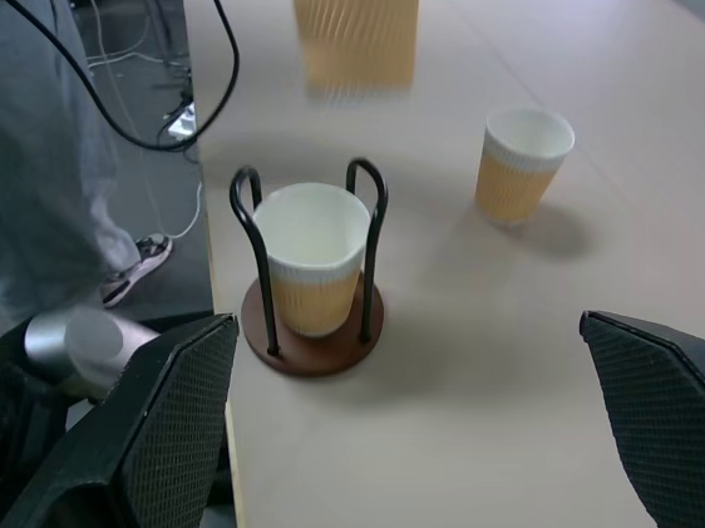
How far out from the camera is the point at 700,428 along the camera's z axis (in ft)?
0.222

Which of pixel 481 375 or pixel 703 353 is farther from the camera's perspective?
pixel 481 375

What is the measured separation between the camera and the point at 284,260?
0.307 meters

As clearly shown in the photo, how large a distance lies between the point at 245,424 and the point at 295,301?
0.284ft

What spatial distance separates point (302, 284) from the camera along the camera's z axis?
0.972 ft

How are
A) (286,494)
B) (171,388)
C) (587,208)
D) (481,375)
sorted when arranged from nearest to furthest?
1. (171,388)
2. (286,494)
3. (481,375)
4. (587,208)

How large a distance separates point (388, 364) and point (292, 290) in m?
0.096

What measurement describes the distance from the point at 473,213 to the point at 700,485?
40.5cm

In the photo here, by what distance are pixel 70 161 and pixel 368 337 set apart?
0.679 m

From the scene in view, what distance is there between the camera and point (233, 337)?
10.1 cm

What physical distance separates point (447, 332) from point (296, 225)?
0.143m

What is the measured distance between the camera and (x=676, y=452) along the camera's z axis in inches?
2.85

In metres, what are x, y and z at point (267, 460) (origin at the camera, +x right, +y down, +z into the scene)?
(-0.053, 0.123, 0.303)

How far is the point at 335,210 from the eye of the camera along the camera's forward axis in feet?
1.044

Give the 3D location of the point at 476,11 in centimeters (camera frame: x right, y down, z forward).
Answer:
(19.1, -39.0, 76.6)

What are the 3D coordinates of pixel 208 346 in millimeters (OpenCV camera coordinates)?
(-25, 15, 87)

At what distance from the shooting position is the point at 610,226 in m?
0.460

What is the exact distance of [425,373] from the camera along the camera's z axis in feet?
1.143

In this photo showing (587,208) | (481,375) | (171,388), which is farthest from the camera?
(587,208)

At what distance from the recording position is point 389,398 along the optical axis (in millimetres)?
335

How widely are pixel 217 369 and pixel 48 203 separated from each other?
2.808 ft

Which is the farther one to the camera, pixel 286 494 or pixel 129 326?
pixel 129 326
